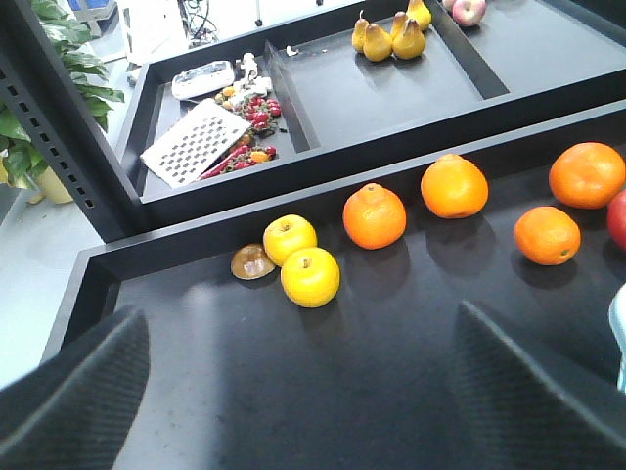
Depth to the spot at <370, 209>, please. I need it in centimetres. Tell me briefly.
The depth at the spot at <370, 209> is 70.0 cm.
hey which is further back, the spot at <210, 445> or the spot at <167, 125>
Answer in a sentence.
When the spot at <210, 445> and the spot at <167, 125> are compared by camera distance, the farther is the spot at <167, 125>.
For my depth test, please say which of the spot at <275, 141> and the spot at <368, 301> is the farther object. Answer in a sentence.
Of the spot at <275, 141> and the spot at <368, 301>, the one farther from the camera is the spot at <275, 141>.
